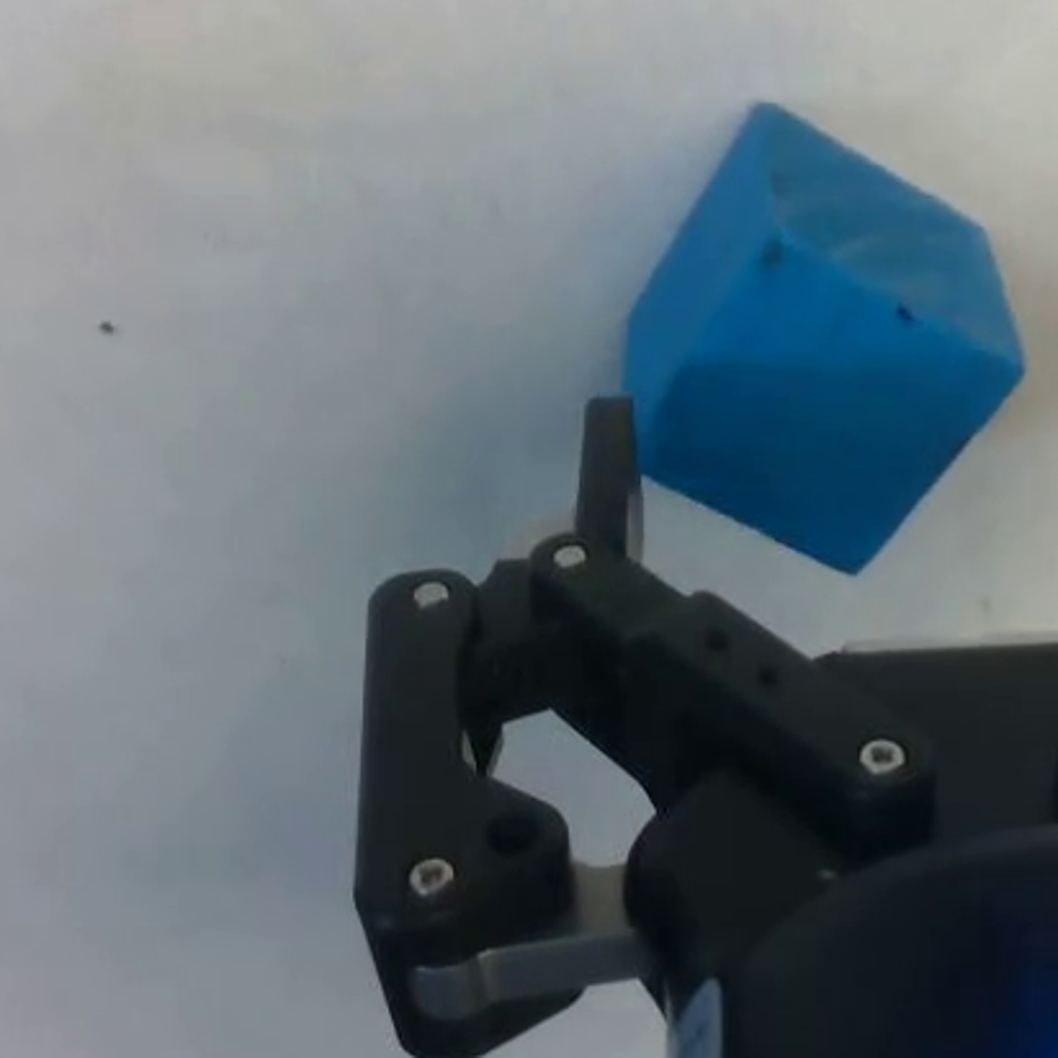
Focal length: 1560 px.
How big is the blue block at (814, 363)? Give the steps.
Physical span ≈ 6.7 cm
Endpoints: (726, 514), (916, 189)
Apparent span = √((916 − 726)² + (514 − 189)²) = 376 px
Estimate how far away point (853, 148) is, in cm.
27.7
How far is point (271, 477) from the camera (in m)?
0.323
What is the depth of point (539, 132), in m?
0.276
